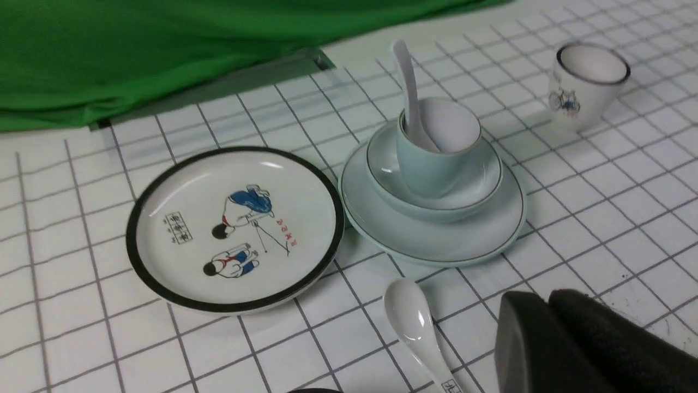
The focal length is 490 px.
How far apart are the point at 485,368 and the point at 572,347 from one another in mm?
311

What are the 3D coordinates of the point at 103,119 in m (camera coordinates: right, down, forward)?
(-0.271, -0.091, 0.545)

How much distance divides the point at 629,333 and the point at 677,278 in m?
0.427

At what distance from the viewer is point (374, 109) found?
1.913ft

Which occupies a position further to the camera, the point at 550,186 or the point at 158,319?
the point at 550,186

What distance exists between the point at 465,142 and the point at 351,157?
0.380 ft

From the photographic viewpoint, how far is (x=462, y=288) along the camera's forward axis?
0.426 m

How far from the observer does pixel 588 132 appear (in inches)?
22.56

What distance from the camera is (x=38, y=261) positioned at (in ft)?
1.393

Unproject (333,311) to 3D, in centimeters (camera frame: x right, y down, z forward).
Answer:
(-1.4, 9.0, 40.5)

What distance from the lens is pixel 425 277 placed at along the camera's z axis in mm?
431

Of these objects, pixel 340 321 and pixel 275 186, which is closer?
pixel 340 321

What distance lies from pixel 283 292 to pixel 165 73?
332mm

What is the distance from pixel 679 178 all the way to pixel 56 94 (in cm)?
67.3

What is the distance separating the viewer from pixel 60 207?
463 mm

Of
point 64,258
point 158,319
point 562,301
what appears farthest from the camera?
point 64,258

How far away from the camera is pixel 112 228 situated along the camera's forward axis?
0.451m

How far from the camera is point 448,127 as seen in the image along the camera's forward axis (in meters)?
0.463

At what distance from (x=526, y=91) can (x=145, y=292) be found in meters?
0.492

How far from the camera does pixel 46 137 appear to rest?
524mm

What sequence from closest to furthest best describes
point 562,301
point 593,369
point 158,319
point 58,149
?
point 593,369 → point 562,301 → point 158,319 → point 58,149

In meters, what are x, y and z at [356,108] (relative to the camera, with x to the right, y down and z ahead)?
(0.007, -0.111, 0.583)

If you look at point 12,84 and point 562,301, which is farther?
point 12,84
